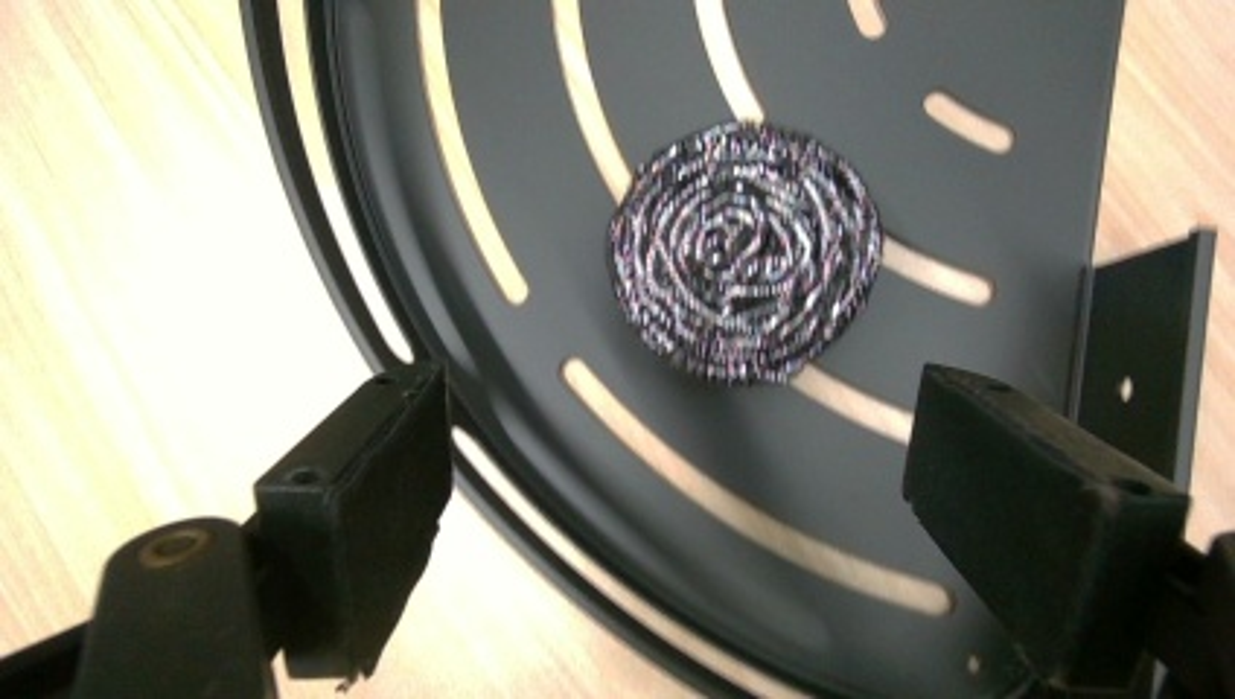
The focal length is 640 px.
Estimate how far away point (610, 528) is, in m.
0.17
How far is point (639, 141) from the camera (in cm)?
17.7
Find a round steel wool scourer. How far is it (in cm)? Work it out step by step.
Position in the image: (744, 225)
Edges: (626, 193), (858, 309)
Apparent size = √((858 - 626)² + (309 - 193)²) = 259 px
Actual size ≈ 5.6 cm
Depth = focal length × actual size / apparent size = 640 × 5.6 / 259 = 13.8 cm
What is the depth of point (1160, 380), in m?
0.14
